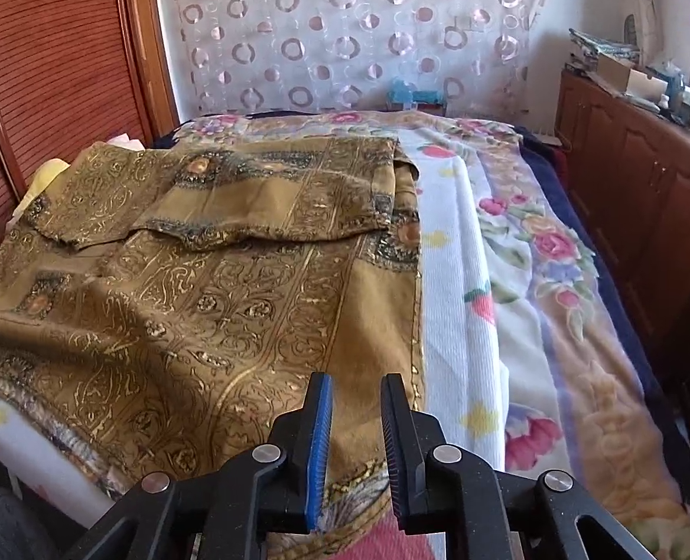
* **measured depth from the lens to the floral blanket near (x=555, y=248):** 27 in
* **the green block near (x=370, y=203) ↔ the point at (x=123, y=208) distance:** not in the image
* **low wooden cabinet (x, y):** (x=648, y=170)
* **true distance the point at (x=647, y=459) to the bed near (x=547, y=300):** 13 in
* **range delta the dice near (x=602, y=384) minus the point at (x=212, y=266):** not in this picture
